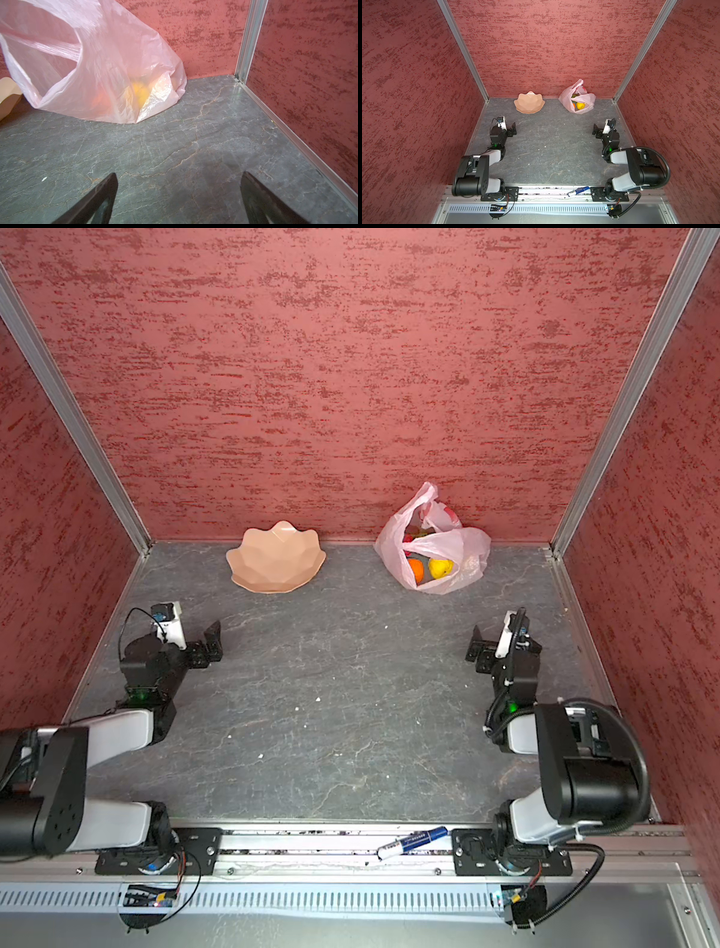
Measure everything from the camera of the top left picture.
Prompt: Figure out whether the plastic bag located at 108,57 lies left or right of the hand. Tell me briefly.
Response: Looks like left.

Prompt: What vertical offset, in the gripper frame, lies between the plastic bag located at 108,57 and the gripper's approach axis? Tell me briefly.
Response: It's 69mm up.

